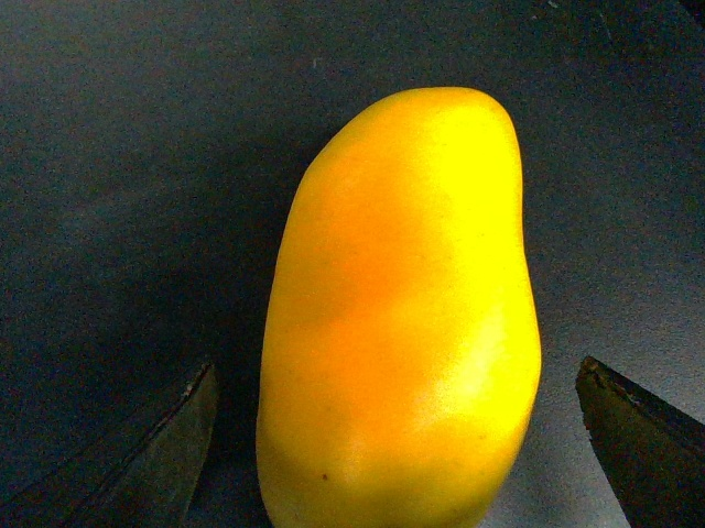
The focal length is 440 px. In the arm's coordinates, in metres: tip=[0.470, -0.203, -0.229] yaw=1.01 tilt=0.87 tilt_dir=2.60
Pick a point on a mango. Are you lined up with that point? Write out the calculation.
Mango: pixel (402, 349)
Where the gripper would land if lowered straight down: (387, 367)
Error right in the picture ≈ 0.001 m
Error up in the picture ≈ 0.000 m
Picture right, in the arm's axes = (cos(yaw), sin(yaw)) = (cos(1.01), sin(1.01)) = (0.532, 0.847)
Picture up, in the arm's axes = (-sin(yaw), cos(yaw)) = (-0.847, 0.532)
Move = error right × picture right + error up × picture up = 0.001 × (0.532, 0.847) + 0.000 × (-0.847, 0.532) = (0.001, 0.001) m
New position = tip + move = (0.470, -0.203) + (0.001, 0.001) = (0.471, -0.202) m
Distance to move = √(0.001² + 0.001²) = 0.001 m
Lined up (within 0.02 m)? 0.001 < 0.02, so yes
